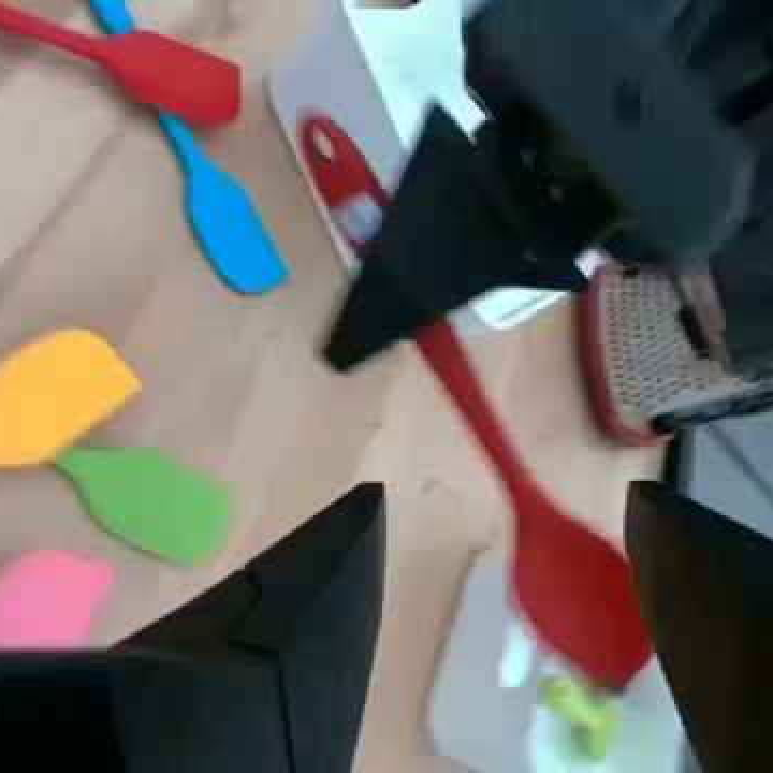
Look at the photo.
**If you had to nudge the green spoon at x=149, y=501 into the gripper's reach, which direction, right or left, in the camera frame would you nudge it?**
right

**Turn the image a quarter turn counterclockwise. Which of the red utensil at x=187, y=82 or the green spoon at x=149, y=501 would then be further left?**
the red utensil

